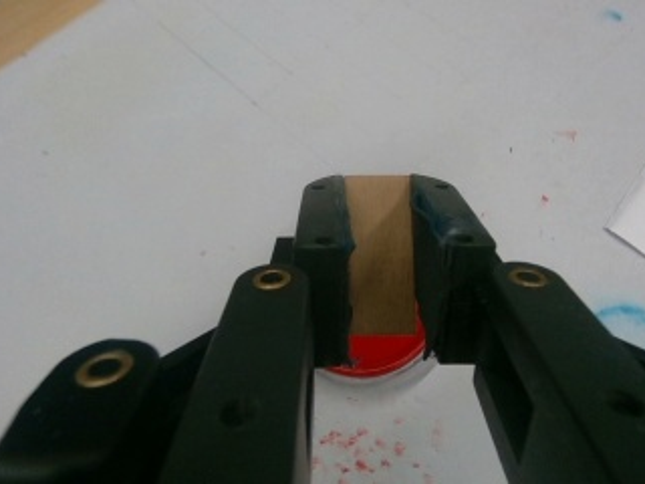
the point at (456, 345) z-depth	3.4 inches.
estimated depth of the point at (77, 315)	9.0 inches.
distance from camera to the red dish at (383, 355)	7.3 inches.
the point at (261, 109) depth	10.5 inches.
